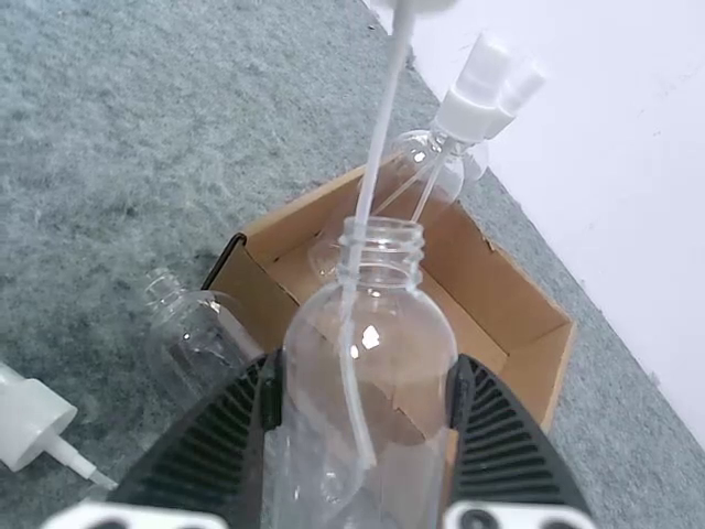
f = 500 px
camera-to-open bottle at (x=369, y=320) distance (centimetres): 12.3
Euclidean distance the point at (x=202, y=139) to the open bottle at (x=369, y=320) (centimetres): 22.5
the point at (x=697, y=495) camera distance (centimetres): 34.0
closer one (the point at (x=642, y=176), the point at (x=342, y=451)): point at (x=342, y=451)
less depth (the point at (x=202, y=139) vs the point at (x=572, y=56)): point at (x=202, y=139)
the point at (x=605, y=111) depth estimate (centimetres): 41.4
